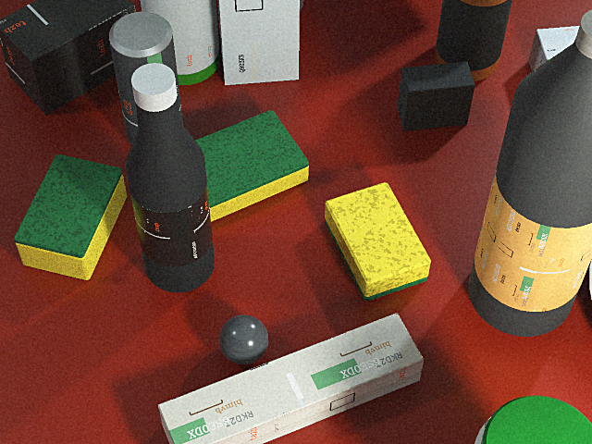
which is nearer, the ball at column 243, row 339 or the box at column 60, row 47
the ball
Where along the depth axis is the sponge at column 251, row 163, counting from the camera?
98.9 cm
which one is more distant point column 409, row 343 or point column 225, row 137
point column 225, row 137
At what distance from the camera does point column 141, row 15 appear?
94.4 cm
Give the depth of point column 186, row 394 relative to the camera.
84.8 cm
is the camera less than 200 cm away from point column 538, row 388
yep
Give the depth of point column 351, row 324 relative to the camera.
92.6 cm
